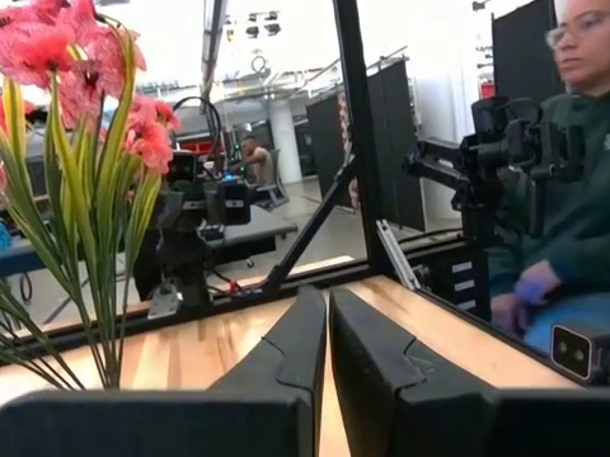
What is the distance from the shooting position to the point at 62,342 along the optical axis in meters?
0.673

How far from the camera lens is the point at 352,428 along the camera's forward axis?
82 mm

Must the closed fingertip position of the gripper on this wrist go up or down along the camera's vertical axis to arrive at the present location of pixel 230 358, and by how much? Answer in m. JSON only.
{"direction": "down", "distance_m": 0.160}

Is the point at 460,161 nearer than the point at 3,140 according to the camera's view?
No

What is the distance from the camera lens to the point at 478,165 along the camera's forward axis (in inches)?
32.08

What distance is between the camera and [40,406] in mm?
34

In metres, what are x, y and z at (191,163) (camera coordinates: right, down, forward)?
(-0.163, -0.093, 0.583)

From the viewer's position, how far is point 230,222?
1.945 feet

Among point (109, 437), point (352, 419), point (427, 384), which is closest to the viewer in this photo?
point (109, 437)

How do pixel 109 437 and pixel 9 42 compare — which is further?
pixel 9 42

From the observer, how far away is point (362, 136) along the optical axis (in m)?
0.758

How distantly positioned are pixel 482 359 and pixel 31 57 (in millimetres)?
495

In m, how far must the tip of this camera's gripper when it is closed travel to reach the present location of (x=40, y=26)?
0.196

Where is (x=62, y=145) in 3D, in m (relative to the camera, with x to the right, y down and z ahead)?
(-0.125, -0.043, 0.206)

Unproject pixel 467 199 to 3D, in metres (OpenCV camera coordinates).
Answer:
(0.331, -0.058, 0.855)

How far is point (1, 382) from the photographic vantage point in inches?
23.06

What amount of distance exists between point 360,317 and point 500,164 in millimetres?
791

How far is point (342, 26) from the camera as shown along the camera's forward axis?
2.365 feet

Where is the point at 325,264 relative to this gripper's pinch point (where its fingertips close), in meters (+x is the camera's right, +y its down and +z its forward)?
(0.039, 0.060, 0.802)

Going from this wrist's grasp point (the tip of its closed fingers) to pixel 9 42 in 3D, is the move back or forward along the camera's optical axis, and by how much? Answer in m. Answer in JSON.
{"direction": "forward", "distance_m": 0.077}

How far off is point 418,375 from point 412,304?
613 millimetres

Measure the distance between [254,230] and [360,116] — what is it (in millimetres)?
492

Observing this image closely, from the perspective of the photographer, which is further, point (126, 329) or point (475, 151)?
point (475, 151)

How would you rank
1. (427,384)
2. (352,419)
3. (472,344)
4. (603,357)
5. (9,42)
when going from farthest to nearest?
(472,344) → (603,357) → (9,42) → (352,419) → (427,384)

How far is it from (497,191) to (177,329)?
2.193 ft

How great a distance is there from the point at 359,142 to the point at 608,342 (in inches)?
19.28

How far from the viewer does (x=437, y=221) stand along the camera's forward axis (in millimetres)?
4037
